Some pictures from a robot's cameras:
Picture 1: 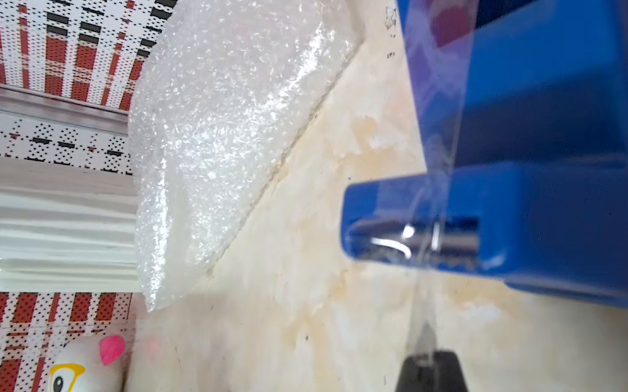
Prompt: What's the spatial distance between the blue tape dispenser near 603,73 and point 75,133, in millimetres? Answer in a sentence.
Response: The actual distance between the blue tape dispenser near 603,73 and point 75,133 is close to 929 mm.

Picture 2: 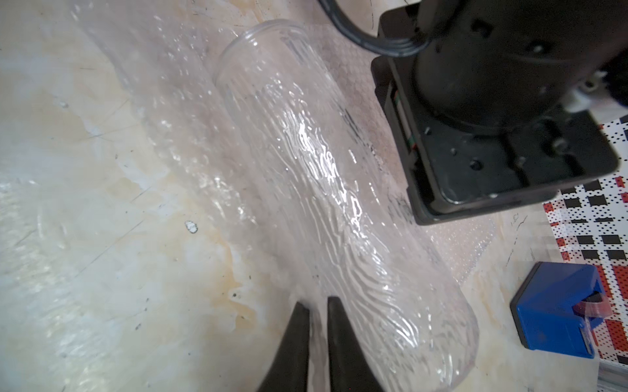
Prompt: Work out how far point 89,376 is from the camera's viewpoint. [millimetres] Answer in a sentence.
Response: The distance between the camera and point 89,376 comes out to 103 mm.

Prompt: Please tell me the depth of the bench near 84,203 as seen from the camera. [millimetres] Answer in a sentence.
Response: Along the camera's viewing axis, the bench near 84,203 is 113 mm out.

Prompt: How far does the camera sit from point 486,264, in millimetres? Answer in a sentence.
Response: Point 486,264 is at a depth of 313 mm.

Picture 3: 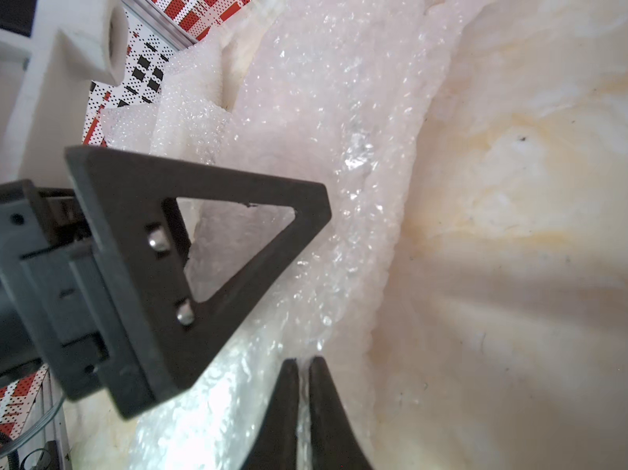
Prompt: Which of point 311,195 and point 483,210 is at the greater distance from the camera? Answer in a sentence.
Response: Of point 311,195 and point 483,210, the one farther from the camera is point 483,210.

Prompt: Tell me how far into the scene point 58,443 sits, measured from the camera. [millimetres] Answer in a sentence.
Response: The depth of point 58,443 is 368 mm.

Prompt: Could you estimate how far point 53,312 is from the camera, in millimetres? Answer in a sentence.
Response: The distance between the camera and point 53,312 comes out to 72 mm.

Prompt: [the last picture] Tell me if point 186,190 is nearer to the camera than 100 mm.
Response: Yes

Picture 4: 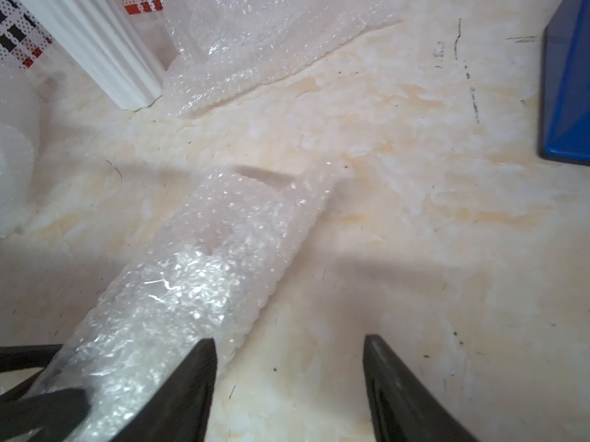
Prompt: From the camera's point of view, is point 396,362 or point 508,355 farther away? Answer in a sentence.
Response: In this photo, of point 508,355 and point 396,362, the more distant one is point 508,355.

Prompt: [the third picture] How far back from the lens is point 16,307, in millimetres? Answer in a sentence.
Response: Point 16,307 sits 68 mm from the camera.

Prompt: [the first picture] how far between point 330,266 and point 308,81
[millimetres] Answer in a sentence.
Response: Going straight from point 330,266 to point 308,81 covers 99 mm.

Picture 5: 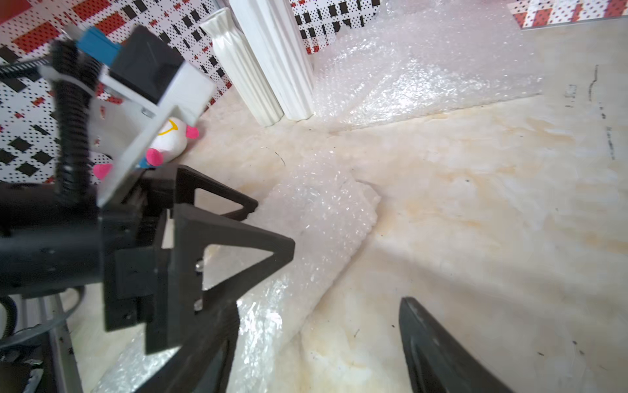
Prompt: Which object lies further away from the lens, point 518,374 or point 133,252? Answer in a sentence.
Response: Of the two, point 518,374 and point 133,252, the farther is point 518,374.

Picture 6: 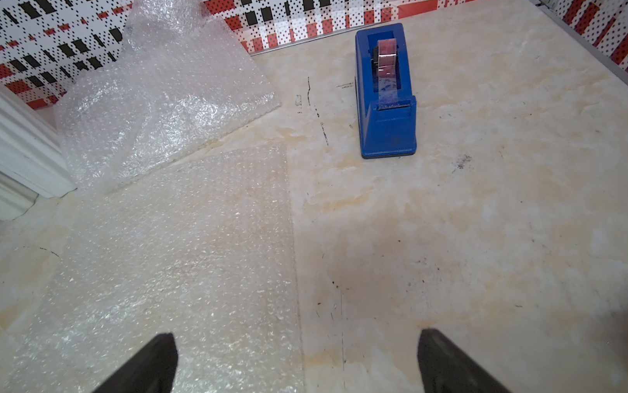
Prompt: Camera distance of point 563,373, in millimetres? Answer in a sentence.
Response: The distance between the lens and point 563,373 is 201 mm.

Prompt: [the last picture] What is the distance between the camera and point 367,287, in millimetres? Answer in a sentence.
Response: Point 367,287 sits 249 mm from the camera.

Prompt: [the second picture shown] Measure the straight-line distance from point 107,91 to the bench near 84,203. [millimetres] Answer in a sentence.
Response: The vector from point 107,91 to the bench near 84,203 has a length of 61 mm.

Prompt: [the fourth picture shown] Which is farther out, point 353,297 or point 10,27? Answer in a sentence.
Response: Given point 353,297 and point 10,27, the farther one from the lens is point 10,27.

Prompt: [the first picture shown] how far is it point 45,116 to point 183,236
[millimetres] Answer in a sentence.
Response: The segment joining point 45,116 and point 183,236 has a length of 582 mm.

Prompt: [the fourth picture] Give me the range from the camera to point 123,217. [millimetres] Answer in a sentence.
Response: From the lens, point 123,217 is about 257 mm away.

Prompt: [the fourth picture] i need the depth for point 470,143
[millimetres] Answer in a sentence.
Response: Point 470,143 is at a depth of 215 mm.

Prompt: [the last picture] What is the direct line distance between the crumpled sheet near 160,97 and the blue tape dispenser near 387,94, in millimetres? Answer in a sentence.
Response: The Euclidean distance from the crumpled sheet near 160,97 to the blue tape dispenser near 387,94 measures 297 mm.

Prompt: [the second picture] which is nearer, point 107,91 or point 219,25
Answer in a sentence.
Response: From the camera's viewpoint, the closer of point 107,91 and point 219,25 is point 107,91.

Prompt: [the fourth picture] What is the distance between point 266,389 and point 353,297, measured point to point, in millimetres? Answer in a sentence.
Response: distance from point 266,389 to point 353,297 is roughly 84 mm

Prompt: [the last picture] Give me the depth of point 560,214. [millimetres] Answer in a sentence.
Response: Point 560,214 appears at a camera distance of 264 mm.

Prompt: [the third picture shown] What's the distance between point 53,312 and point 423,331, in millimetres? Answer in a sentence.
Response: The 3D distance between point 53,312 and point 423,331 comes to 145 mm.

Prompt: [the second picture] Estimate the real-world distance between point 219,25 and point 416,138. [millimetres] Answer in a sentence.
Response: In the real scene, point 219,25 and point 416,138 are separated by 167 mm, point to point.

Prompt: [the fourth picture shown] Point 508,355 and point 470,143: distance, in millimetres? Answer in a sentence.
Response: Taking depth into account, point 508,355 and point 470,143 are 152 mm apart.

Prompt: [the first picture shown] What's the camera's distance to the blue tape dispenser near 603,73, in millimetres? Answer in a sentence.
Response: The scene depth at the blue tape dispenser near 603,73 is 55 mm.

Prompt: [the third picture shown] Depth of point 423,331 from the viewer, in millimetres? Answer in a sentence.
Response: Point 423,331 appears at a camera distance of 135 mm.

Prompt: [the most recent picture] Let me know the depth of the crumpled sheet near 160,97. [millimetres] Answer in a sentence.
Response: The estimated depth of the crumpled sheet near 160,97 from the camera is 347 mm.

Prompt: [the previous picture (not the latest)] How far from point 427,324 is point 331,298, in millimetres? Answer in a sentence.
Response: Point 331,298 and point 427,324 sit about 160 mm from each other.

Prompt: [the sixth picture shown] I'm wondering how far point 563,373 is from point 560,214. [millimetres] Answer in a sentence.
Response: The straight-line distance between point 560,214 and point 563,373 is 132 mm.

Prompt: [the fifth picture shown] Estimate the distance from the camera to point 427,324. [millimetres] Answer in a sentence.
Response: The distance from the camera to point 427,324 is 77 mm.

